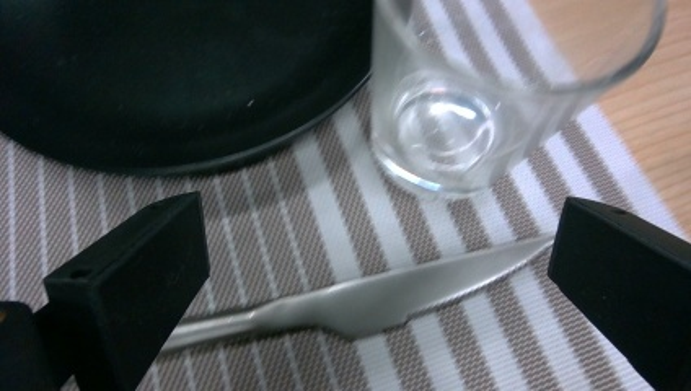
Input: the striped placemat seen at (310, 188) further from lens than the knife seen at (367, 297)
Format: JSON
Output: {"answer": true}
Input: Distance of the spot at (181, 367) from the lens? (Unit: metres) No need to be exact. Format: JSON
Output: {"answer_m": 0.13}
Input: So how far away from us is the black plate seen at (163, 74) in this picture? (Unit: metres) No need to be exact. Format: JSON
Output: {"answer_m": 0.17}
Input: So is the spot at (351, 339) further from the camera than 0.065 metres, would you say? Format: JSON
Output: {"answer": true}
